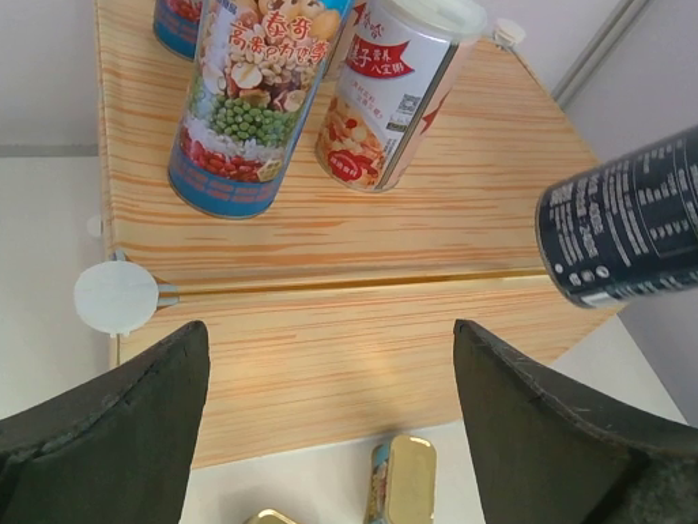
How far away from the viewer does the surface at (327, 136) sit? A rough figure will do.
~34 cm
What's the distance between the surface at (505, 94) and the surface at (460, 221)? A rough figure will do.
~20 cm
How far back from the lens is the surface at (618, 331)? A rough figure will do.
~82 cm
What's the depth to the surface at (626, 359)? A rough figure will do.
~79 cm
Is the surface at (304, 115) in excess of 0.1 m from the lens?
yes
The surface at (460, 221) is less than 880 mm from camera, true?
yes
